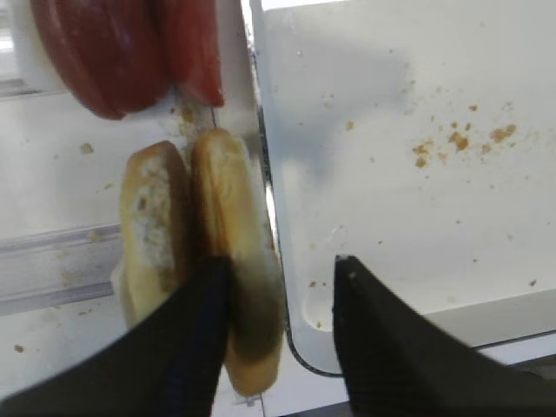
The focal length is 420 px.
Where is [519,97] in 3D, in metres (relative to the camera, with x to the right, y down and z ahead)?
(0.123, -0.046, 0.221)

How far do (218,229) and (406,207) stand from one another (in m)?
0.135

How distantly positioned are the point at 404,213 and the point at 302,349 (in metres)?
0.089

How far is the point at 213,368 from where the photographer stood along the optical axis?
0.329 feet

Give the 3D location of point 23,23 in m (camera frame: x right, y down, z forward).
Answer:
(-0.079, -0.051, 0.133)

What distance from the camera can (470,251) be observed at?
23.9 cm

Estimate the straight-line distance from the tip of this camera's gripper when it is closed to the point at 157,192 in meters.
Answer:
0.049

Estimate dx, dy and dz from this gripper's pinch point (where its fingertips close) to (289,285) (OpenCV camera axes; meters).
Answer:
(0.005, 0.024, 0.106)

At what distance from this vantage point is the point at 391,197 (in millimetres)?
224

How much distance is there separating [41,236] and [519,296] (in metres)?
0.261

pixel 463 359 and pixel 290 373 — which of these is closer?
pixel 463 359

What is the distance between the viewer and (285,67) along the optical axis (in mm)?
201

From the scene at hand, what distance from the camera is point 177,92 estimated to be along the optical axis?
7.78 inches

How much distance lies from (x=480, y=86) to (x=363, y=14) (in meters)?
0.071

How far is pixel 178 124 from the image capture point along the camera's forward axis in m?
0.202

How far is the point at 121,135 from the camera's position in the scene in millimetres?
200

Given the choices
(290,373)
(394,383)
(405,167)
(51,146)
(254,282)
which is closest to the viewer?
(394,383)

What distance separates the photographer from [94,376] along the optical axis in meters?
0.063

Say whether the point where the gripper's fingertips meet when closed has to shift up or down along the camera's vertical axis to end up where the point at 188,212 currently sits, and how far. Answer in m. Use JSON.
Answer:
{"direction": "up", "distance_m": 0.020}

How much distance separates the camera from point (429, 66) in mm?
210

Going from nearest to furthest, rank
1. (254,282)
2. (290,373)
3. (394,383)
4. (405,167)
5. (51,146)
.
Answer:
(394,383), (254,282), (51,146), (405,167), (290,373)

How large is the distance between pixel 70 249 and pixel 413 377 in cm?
19.0

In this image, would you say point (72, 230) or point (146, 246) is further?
point (72, 230)

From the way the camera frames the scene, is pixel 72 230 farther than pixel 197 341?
Yes

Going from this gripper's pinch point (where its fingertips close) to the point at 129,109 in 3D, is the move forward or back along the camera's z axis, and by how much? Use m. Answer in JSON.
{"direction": "forward", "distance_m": 0.042}

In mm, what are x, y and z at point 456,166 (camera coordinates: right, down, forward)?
(93, -11, 225)

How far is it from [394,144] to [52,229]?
173mm
